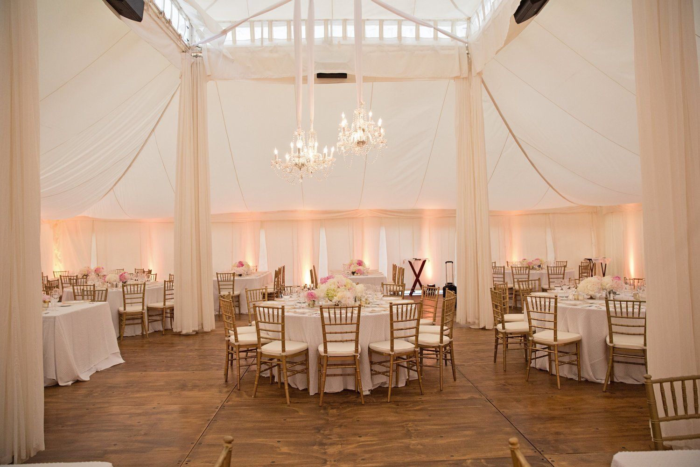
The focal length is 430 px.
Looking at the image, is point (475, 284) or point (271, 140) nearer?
point (475, 284)

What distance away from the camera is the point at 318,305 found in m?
5.21

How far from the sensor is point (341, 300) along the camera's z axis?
4758 millimetres

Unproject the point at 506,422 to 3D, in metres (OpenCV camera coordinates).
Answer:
(1.34, 1.62, 3.71)

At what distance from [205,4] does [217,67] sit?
1.04 metres

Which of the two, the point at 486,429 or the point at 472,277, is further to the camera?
the point at 472,277

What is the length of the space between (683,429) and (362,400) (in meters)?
2.53

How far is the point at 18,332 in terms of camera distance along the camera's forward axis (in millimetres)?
3029

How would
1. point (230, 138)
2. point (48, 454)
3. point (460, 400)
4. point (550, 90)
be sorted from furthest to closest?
point (230, 138)
point (550, 90)
point (460, 400)
point (48, 454)

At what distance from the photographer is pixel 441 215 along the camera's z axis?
45.9 ft

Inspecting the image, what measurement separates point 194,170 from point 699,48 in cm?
763

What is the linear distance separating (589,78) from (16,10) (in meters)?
6.92

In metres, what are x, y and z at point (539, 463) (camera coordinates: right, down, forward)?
(1.32, 1.60, 3.01)

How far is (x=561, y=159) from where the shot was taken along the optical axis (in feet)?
30.7

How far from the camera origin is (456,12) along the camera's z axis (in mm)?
8094

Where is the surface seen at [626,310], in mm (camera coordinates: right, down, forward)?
(3000, 839, 4707)

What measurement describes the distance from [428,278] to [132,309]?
29.9 feet

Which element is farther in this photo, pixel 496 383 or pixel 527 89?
pixel 527 89

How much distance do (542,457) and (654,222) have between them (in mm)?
1799

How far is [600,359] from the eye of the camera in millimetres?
4797

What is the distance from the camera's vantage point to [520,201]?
13.0 meters

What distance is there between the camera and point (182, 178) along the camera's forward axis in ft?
25.5

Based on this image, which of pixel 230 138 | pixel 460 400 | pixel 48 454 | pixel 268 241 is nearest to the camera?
pixel 48 454
